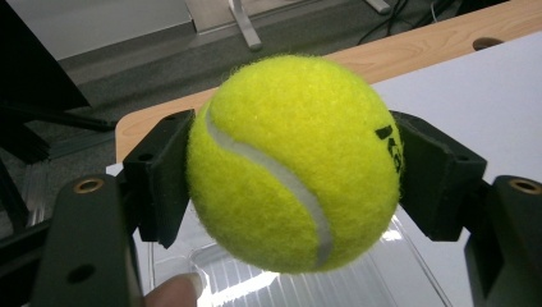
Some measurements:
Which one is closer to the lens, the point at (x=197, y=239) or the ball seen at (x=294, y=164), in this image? the ball seen at (x=294, y=164)
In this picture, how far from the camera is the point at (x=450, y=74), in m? 0.350 metres
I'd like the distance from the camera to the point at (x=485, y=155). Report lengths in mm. 281 millimetres
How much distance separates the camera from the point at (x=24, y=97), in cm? 99.4 centimetres
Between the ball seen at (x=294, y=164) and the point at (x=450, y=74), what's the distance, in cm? 37.2 centimetres
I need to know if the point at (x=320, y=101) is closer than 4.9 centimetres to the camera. no
